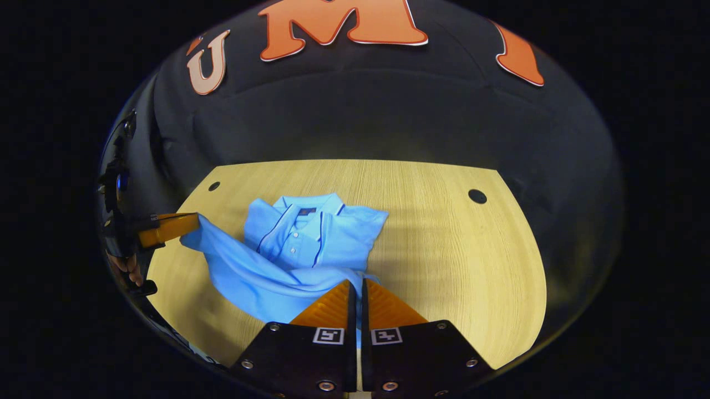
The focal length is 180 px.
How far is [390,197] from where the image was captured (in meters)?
0.382

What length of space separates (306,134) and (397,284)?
0.447 m

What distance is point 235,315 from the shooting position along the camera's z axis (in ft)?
0.621

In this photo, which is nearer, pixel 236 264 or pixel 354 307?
pixel 354 307

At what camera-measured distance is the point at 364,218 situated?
1.072 ft

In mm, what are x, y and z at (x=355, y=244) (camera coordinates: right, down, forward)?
(-2, 76, 288)

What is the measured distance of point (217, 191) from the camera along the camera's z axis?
1.470ft

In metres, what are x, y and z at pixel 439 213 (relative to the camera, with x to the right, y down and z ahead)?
(0.170, 0.021, 0.339)

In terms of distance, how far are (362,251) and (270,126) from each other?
44.0 cm

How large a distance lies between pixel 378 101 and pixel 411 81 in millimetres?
93

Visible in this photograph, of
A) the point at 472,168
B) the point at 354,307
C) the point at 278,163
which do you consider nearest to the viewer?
the point at 354,307

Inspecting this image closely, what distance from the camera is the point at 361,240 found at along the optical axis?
0.293 m

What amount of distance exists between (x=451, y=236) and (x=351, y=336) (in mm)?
291

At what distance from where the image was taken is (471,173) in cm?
42.7

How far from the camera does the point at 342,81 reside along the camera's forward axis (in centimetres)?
29.1

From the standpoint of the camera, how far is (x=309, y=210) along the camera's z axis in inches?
14.11

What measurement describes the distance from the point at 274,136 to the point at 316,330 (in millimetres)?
529

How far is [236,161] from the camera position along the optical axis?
21.33 inches

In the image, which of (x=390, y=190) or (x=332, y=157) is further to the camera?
(x=332, y=157)

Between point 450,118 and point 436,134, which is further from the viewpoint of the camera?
point 436,134

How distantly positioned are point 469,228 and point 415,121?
0.291 meters

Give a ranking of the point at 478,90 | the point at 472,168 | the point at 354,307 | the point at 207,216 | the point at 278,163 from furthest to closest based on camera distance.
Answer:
the point at 278,163, the point at 472,168, the point at 207,216, the point at 478,90, the point at 354,307

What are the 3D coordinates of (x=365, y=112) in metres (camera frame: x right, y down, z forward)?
(0.020, -0.238, 0.357)
